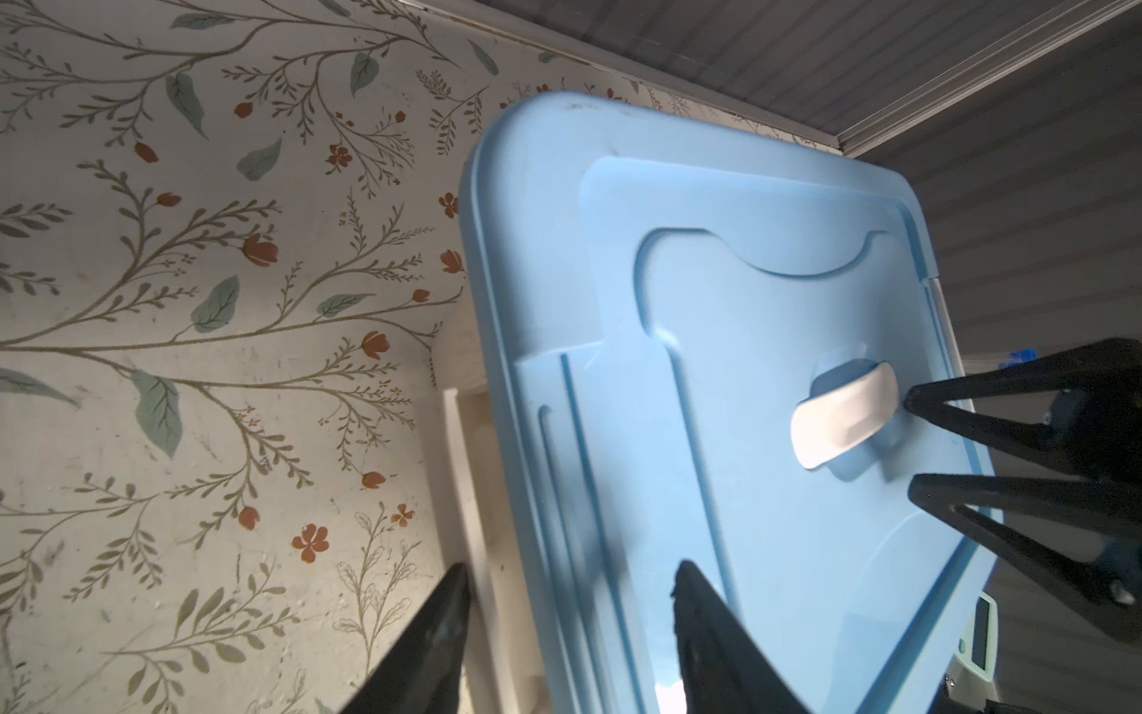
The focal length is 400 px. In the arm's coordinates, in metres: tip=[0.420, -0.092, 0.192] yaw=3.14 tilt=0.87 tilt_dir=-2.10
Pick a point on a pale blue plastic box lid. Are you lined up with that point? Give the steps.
Pale blue plastic box lid: pixel (696, 263)
Spot straight below the gripper: (568, 589)
Error right in the picture ≈ 0.048 m
Error up in the picture ≈ 0.088 m
Picture right, in the arm's axes = (cos(yaw), sin(yaw)) = (cos(3.14), sin(3.14)) = (-1.000, 0.002)
Picture up, in the arm's axes = (-sin(yaw), cos(yaw)) = (-0.002, -1.000)
Move = error right * picture right + error up * picture up = 0.048 * (-1.000, 0.002) + 0.088 * (-0.002, -1.000) = (-0.048, -0.088) m
Goal = tip + move = (0.420, -0.092) + (-0.048, -0.088) = (0.372, -0.180) m
Distance to move = sqrt((-0.048)^2 + (-0.088)^2) = 0.100 m
Lined up (within 0.02 m)? 0.100 >= 0.02, so no
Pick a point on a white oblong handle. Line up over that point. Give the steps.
White oblong handle: pixel (846, 415)
Spot straight below the gripper: (568, 589)
Error right in the picture ≈ 0.139 m
Error up in the picture ≈ 0.045 m
Picture right, in the arm's axes = (cos(yaw), sin(yaw)) = (cos(3.14), sin(3.14)) = (-1.000, 0.002)
Picture up, in the arm's axes = (-sin(yaw), cos(yaw)) = (-0.002, -1.000)
Move = error right * picture right + error up * picture up = 0.139 * (-1.000, 0.002) + 0.045 * (-0.002, -1.000) = (-0.139, -0.045) m
Goal = tip + move = (0.420, -0.092) + (-0.139, -0.045) = (0.281, -0.137) m
Distance to move = sqrt((-0.139)^2 + (-0.045)^2) = 0.146 m
Lined up before moving (within 0.02 m)? 0.146 >= 0.02, so no
